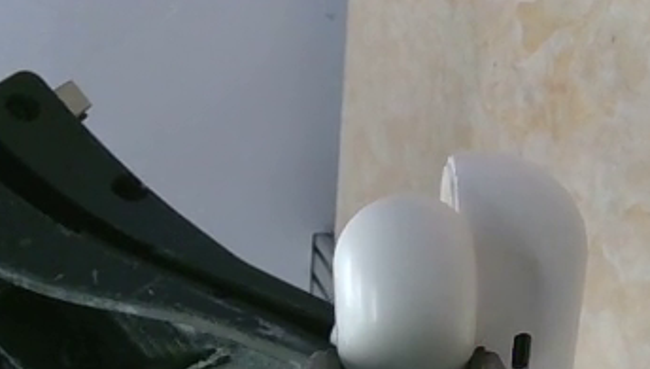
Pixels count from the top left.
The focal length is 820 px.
How far from the case at (401, 326) is the surface at (21, 2) (cm)? No need to be exact. Number only. Answer: 65
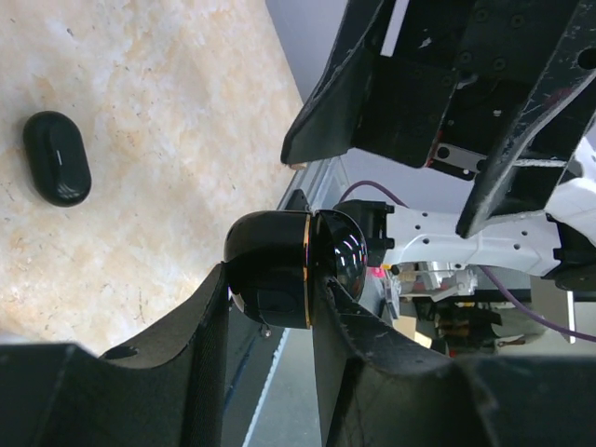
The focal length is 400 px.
How far from the surface at (176, 142) is the case at (277, 265) (cm)? No need to be exact. Number only. Answer: 32
